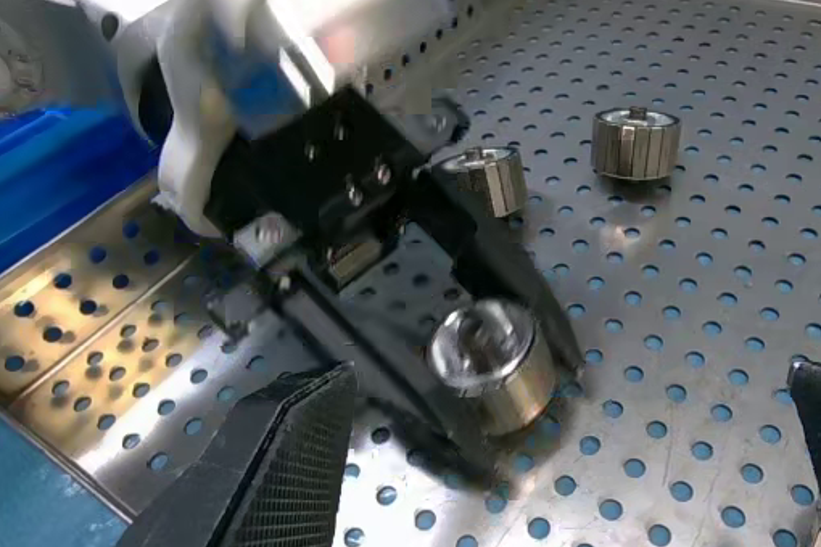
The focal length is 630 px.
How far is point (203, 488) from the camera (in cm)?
6.4
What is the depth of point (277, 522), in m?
0.069
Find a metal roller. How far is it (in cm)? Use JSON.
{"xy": [635, 143], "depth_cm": 25.4}
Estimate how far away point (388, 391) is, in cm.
17.0
